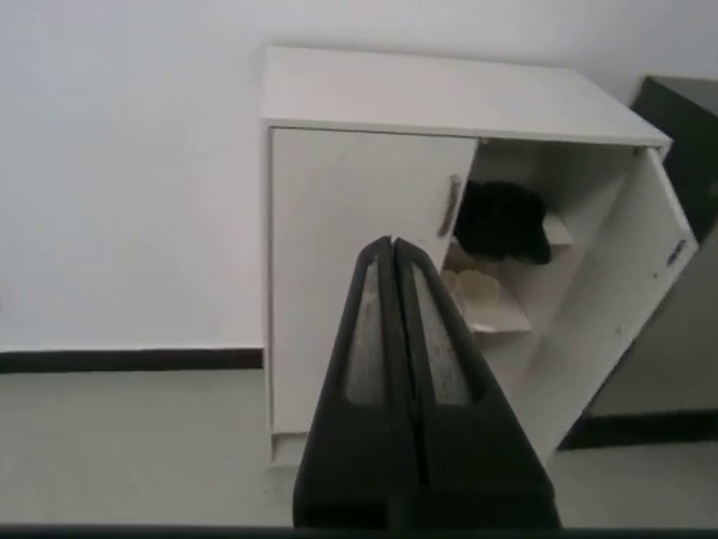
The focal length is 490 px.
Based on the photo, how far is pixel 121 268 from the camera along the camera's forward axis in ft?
3.19

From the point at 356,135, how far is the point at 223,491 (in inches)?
30.92

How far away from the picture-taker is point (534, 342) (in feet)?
3.09

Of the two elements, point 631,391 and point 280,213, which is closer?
point 280,213

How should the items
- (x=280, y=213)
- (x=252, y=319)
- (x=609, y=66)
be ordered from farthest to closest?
(x=252, y=319) > (x=609, y=66) > (x=280, y=213)

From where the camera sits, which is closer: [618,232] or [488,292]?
[618,232]

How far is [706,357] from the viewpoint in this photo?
3.188ft

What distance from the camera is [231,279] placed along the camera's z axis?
1028 mm

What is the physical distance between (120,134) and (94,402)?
617mm

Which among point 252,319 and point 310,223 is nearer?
point 310,223

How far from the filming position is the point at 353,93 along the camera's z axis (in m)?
0.61

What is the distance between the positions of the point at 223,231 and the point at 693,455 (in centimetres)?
122.9

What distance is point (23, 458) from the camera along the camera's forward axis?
97.0 cm

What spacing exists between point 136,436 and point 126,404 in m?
0.08

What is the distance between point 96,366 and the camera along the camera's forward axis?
1.12 meters

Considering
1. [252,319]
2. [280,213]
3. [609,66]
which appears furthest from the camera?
[252,319]

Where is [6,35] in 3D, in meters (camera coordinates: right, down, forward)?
(-0.509, -0.338, 0.697)

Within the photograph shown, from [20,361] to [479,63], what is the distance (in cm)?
113.3

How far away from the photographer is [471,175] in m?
0.95

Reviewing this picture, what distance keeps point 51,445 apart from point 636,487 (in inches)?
50.84

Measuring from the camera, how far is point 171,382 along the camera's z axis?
112.9 centimetres

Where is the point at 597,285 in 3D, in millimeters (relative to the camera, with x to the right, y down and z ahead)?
(368, 25, 760)

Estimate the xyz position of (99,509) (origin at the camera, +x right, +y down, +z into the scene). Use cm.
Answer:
(-50.1, 46.3, 92.1)
